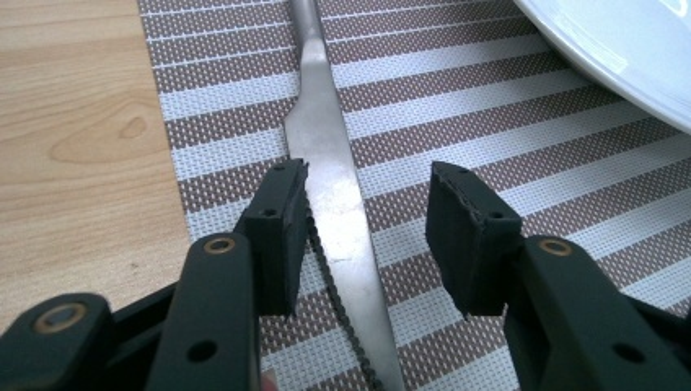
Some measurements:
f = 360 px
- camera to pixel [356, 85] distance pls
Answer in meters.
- 0.136 meters
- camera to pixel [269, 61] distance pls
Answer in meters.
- 0.134 meters
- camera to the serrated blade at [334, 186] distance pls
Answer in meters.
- 0.102 meters
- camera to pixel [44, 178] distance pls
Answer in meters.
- 0.103 meters
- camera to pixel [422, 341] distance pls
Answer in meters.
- 0.103 meters
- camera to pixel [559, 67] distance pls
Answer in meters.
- 0.162 meters
